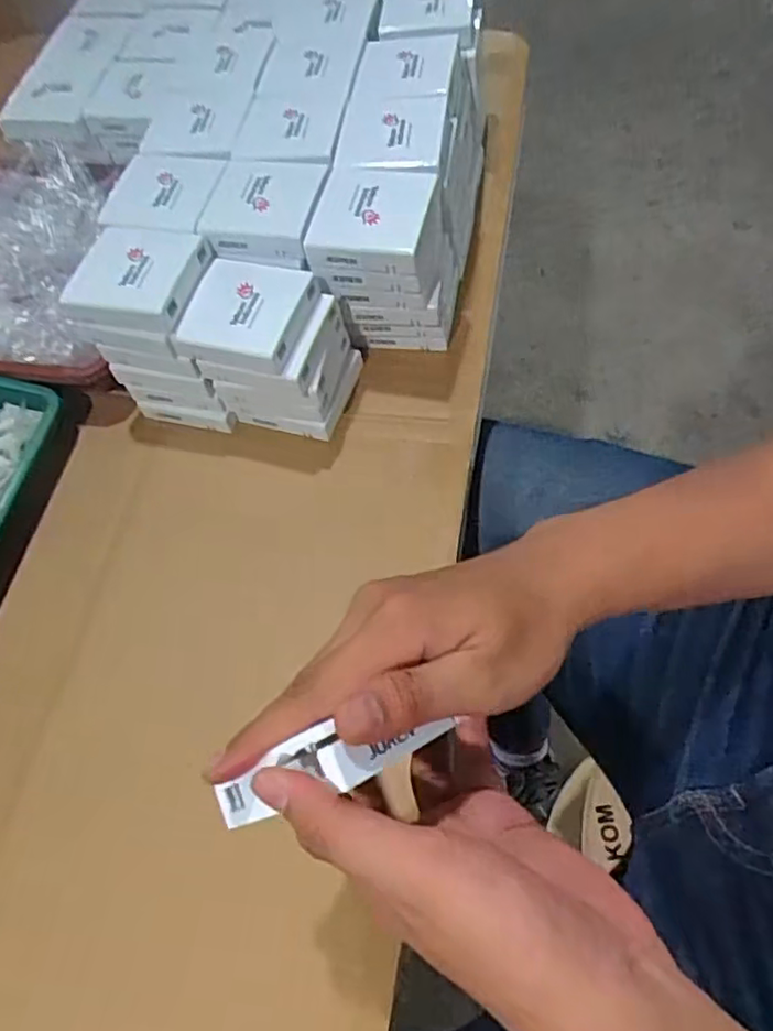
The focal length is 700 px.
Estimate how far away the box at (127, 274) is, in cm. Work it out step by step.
Edge pixels: (67, 282), (199, 282)
True size ≈ 9.8 cm
Size in pixels = 199 - 67 = 132 px
Depth = focal length · true size / size in pixels = 700 · 9.8 / 132 = 52.0 cm
